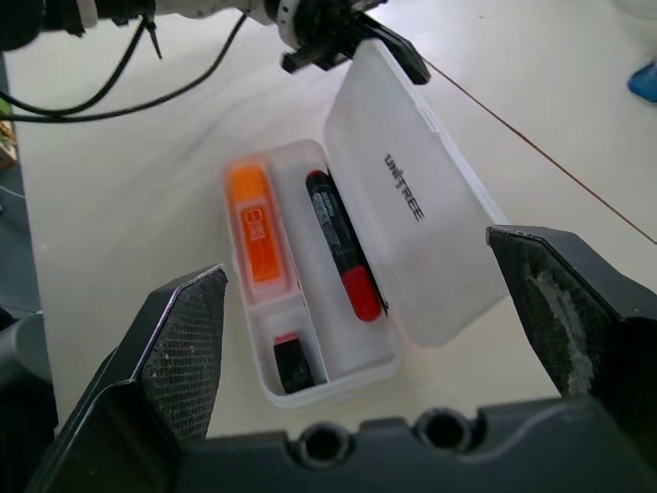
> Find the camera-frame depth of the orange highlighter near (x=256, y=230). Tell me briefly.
I'd say 28.2 cm.
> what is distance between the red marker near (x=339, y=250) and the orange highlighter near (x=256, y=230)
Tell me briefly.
Close to 6.0 cm.
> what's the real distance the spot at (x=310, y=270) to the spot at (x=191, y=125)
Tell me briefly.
Around 18.3 cm.
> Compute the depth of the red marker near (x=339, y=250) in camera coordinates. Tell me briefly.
About 26.9 cm.
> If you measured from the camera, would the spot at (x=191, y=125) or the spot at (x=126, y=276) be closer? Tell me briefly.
The spot at (x=126, y=276) is nearer the lens.
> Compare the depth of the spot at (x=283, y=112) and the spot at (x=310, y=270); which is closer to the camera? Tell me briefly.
the spot at (x=310, y=270)
